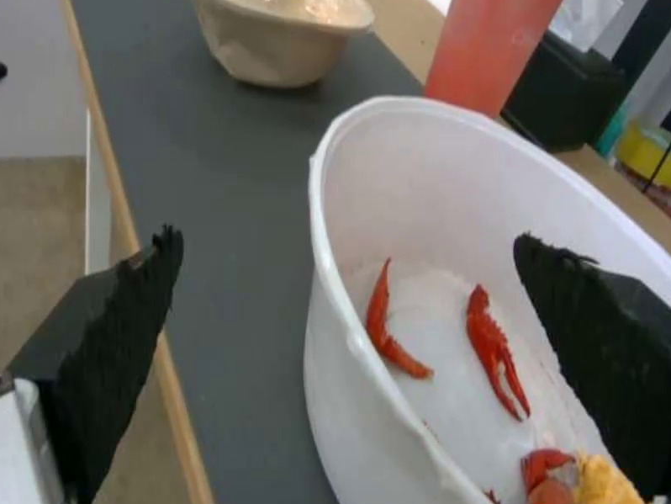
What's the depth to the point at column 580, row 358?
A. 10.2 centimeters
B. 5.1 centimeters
A
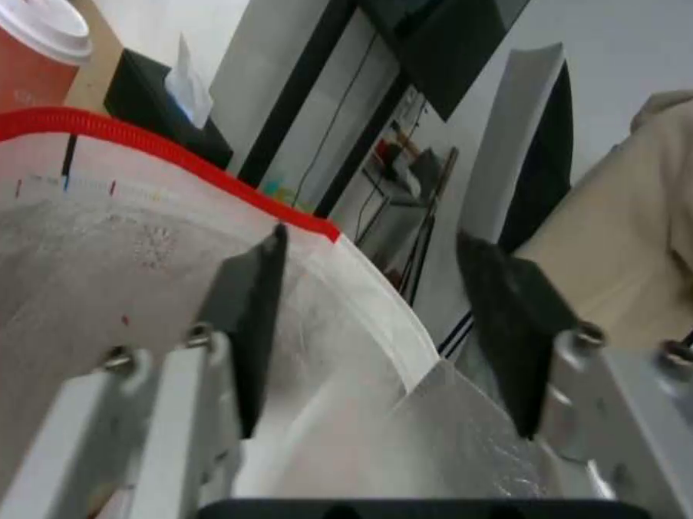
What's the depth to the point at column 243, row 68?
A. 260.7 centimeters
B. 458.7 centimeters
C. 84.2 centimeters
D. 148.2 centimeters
C
